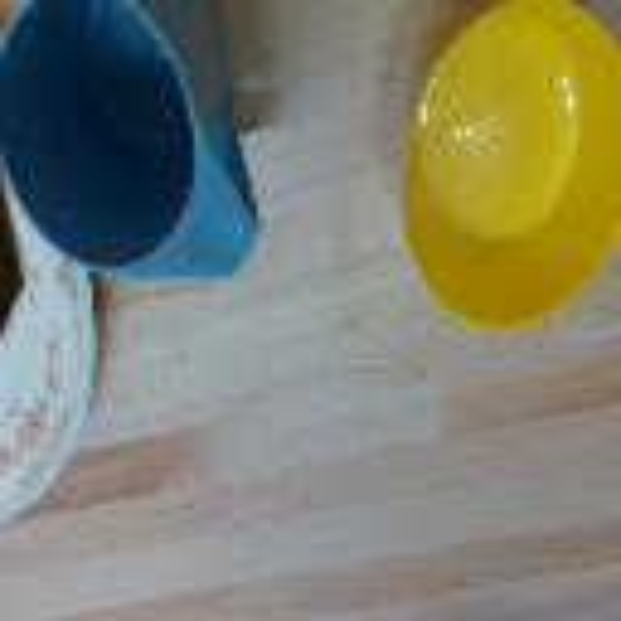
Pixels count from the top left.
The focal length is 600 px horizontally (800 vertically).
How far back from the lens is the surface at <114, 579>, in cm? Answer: 41.8cm
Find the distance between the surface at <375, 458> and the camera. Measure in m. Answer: 0.387m
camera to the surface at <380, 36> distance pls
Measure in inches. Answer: 12.0in
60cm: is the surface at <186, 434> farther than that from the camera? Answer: no
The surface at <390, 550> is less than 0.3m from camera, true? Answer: no
